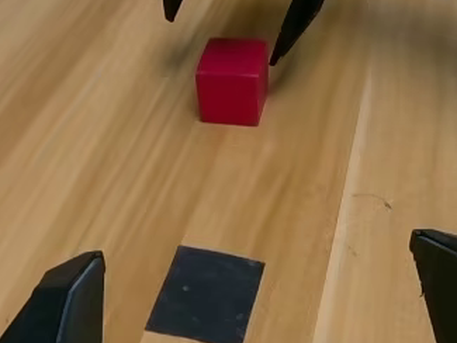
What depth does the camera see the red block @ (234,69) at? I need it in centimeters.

34.9cm

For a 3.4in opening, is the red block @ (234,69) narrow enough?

yep

